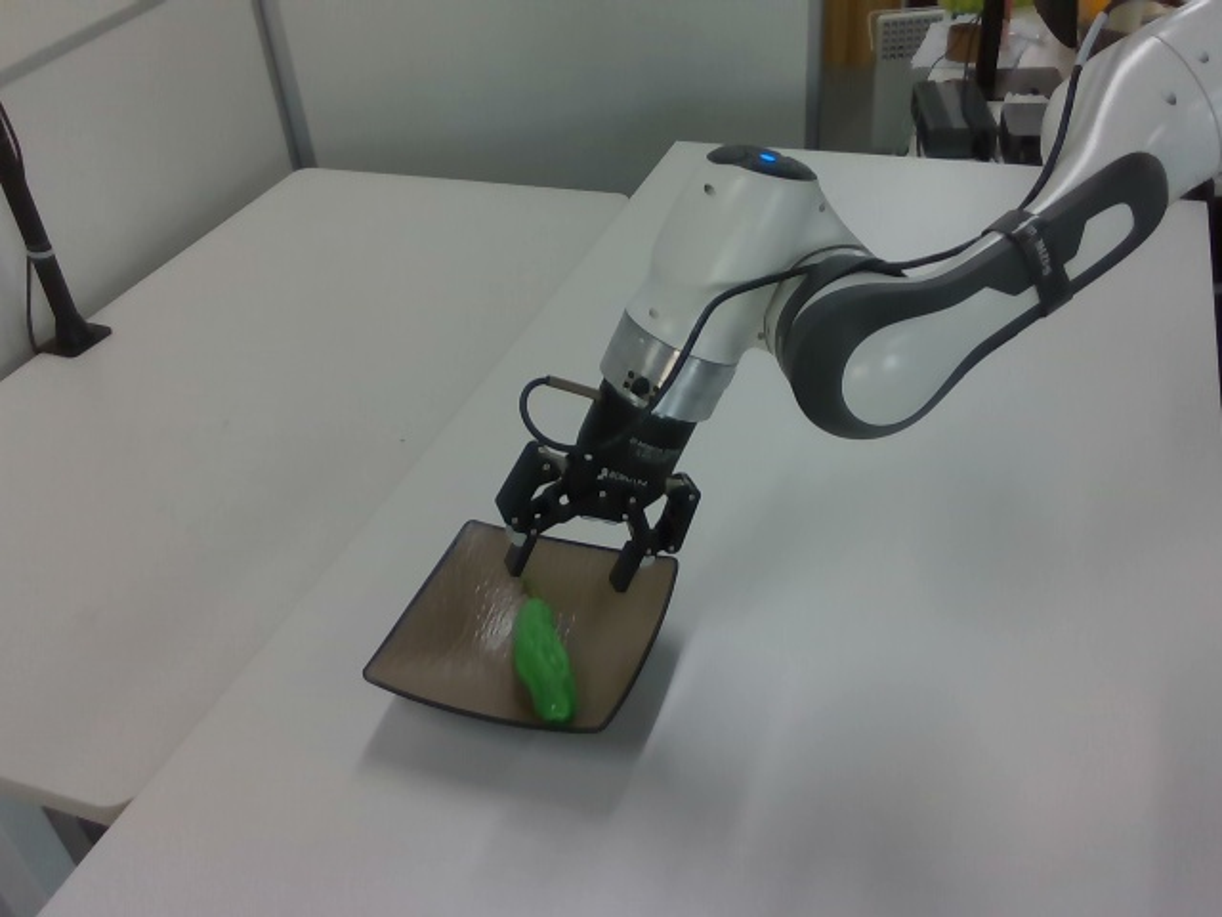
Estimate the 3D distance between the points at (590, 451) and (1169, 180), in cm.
41.0
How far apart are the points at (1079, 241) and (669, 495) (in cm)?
33.5
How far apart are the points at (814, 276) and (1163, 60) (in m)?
0.252
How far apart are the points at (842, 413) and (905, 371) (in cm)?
4.5
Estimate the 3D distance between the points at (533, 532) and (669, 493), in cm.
10.8
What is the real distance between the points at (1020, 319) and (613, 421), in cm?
27.1
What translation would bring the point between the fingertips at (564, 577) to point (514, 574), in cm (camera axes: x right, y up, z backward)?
-3.5, 0.6, 3.3
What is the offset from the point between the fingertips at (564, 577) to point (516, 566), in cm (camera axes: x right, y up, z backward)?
-3.4, 1.2, 3.5
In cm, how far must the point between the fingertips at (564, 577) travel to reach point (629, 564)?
5.1
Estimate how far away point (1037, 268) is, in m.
0.703
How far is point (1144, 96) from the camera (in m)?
0.722
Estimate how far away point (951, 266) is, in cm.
70.9
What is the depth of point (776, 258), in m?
0.746
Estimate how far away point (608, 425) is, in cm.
80.6
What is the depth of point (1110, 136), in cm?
71.3
